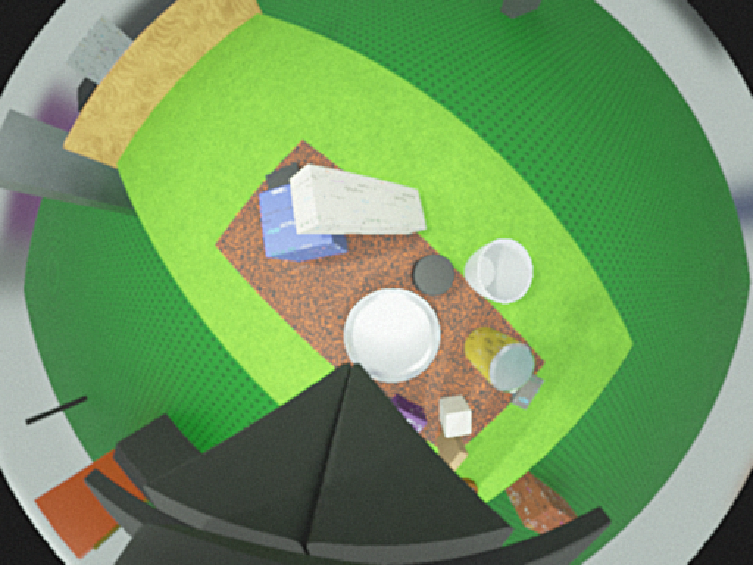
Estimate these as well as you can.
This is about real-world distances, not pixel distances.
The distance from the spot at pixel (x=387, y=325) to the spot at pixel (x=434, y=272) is 11 cm.
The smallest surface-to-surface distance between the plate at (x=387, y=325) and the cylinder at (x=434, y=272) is 1 cm.
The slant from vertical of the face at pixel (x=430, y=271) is 90°.
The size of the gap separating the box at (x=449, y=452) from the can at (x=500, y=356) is 12 cm.
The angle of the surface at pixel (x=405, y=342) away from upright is 90°.
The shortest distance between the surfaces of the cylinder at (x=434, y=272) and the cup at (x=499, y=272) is 2 cm.
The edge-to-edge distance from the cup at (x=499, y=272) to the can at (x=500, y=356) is 5 cm.
